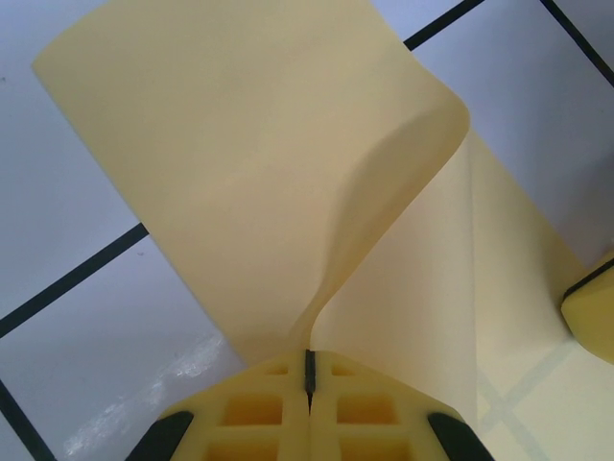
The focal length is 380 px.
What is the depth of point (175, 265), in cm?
10.2
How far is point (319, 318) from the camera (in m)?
0.104
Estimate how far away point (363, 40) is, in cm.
11.7
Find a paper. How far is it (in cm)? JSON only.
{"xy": [270, 133], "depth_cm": 11.0}
